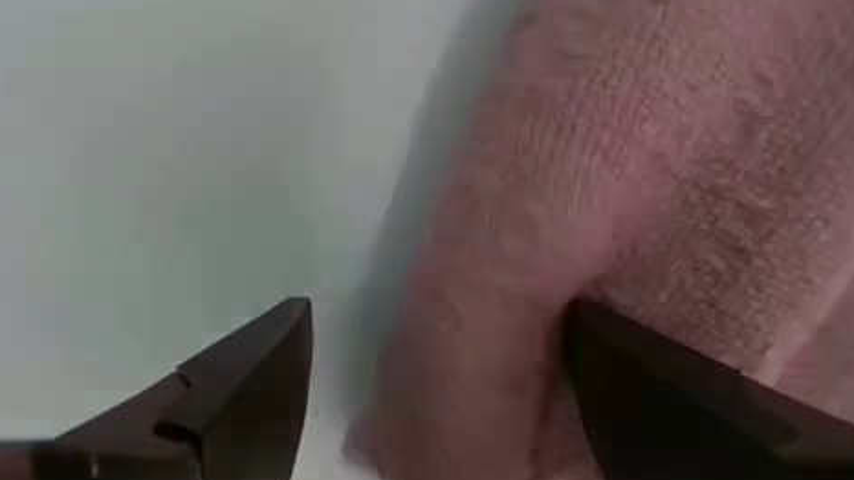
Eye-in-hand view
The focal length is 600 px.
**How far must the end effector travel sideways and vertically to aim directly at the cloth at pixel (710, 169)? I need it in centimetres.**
4.8 right / 2.8 up

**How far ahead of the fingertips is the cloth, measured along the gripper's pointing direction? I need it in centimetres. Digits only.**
0.5

